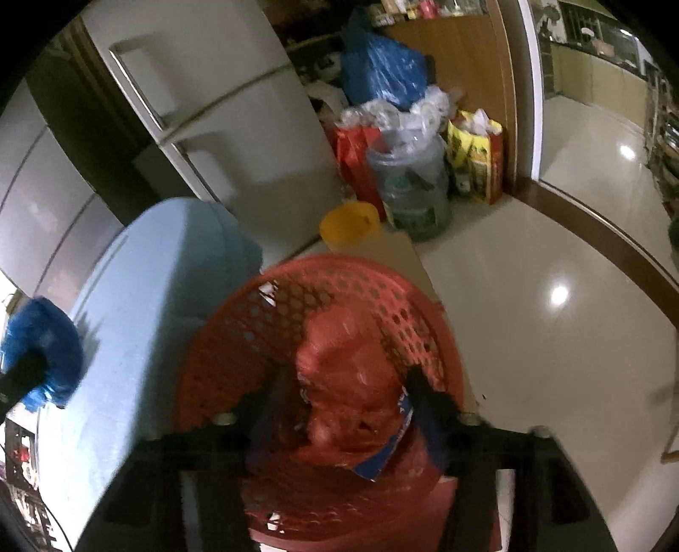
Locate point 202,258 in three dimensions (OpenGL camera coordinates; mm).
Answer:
(-161, 45, -265)

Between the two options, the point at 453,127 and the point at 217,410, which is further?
the point at 453,127

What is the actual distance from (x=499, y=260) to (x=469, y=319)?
26.5cm

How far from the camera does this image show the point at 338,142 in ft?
2.84

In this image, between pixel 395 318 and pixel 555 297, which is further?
pixel 555 297

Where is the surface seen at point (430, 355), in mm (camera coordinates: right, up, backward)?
(62, -41, -174)

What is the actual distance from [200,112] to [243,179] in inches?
11.49

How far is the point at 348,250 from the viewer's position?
0.41 m

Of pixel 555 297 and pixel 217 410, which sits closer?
pixel 217 410

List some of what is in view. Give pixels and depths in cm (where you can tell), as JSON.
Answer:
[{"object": "red perforated basket", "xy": [323, 297], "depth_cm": 26.2}, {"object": "red plastic bag", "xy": [348, 374]}]

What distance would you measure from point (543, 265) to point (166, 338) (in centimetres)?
100.6

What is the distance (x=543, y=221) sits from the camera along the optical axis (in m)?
0.79

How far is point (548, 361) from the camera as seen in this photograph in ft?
1.79

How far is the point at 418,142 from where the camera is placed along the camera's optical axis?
701 mm

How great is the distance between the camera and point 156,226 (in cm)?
37.2

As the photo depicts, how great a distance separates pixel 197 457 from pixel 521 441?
0.344ft

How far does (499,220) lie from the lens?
86.7 cm

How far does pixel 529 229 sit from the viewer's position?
797 mm
